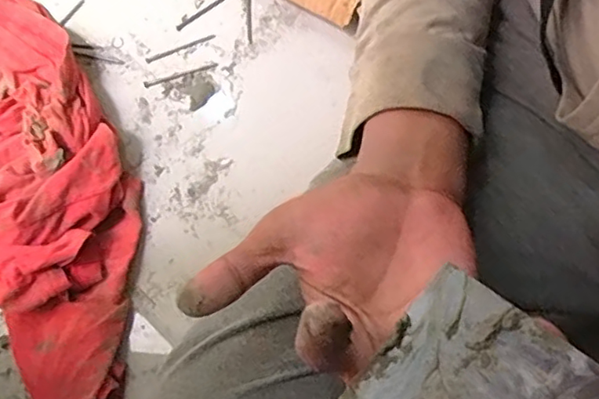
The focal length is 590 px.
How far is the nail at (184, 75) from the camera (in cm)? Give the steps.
Edge pixels: (143, 85), (217, 64)
Actual size ≈ 7.6 cm
Size in the image = √((217 − 143)² + (85 − 64)²) = 77 px
Distance = focal length × actual size ÷ size in the image = 590 × 7.6 ÷ 77 = 58.2 cm
